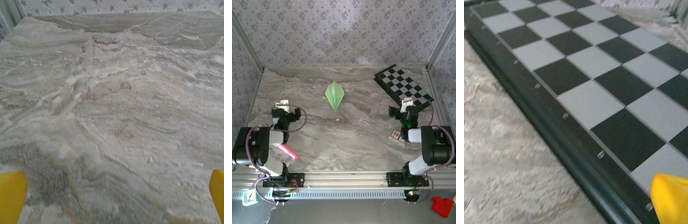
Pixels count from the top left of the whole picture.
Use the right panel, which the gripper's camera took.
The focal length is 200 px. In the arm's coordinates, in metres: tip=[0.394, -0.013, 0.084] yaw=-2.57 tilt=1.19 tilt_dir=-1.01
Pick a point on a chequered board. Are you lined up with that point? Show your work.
Chequered board: at (591, 83)
Spot straight below the gripper: (549, 222)
Offset right in the picture ≈ 0.037 m
Offset up in the picture ≈ 0.101 m
Picture right, in the arm's axes = (cos(yaw), sin(yaw)) = (cos(-2.57), sin(-2.57)) = (-0.841, -0.541)
Picture up, in the arm's axes = (-sin(yaw), cos(yaw)) = (0.541, -0.841)
Move = offset right * picture right + offset up * picture up = 0.037 * (-0.841, -0.541) + 0.101 * (0.541, -0.841) = (0.024, -0.105) m
New position = tip + move = (0.394, -0.013) + (0.024, -0.105) = (0.418, -0.118) m
Distance to move = sqrt(0.024^2 + (-0.105)^2) = 0.108 m
Lined up (within 0.02 m)? 0.108 >= 0.02, so no
